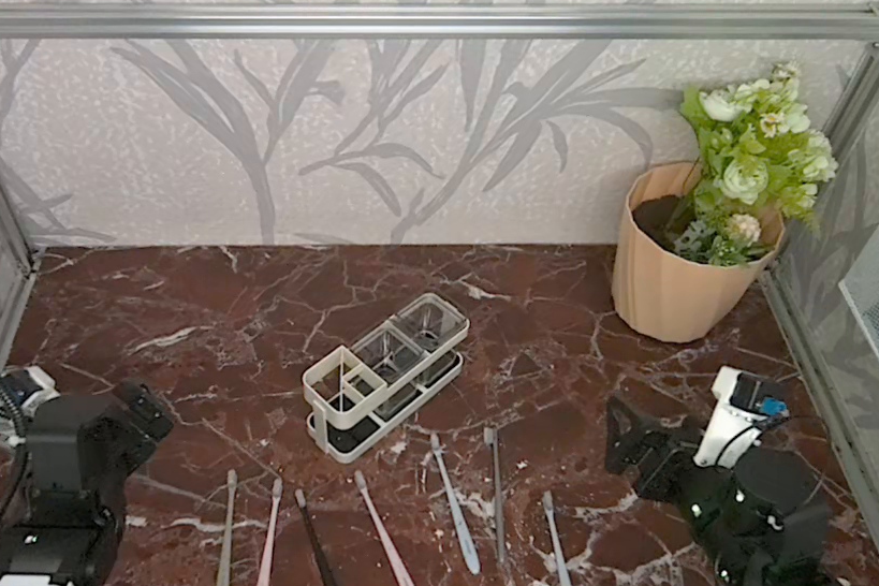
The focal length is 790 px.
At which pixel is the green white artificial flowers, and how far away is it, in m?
(761, 161), 0.928 m
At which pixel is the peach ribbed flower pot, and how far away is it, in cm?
(659, 289), 102.4 cm
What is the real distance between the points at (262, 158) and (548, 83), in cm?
41.4
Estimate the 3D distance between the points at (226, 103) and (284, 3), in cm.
16.9
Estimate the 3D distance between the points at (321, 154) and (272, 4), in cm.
23.6
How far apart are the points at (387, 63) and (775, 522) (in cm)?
71.6
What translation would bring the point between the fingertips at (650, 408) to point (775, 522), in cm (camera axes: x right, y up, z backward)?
1.3, -6.0, 21.8
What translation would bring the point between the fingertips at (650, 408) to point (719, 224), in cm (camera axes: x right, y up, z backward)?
16.3, 21.1, -20.7
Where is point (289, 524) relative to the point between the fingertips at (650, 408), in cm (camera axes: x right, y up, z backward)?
-38.1, -15.4, -14.2
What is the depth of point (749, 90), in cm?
94.4
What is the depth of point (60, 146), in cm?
112.4
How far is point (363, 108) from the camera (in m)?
1.08
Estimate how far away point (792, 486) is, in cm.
59.1
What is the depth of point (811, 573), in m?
0.62
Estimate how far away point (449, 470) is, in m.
0.99
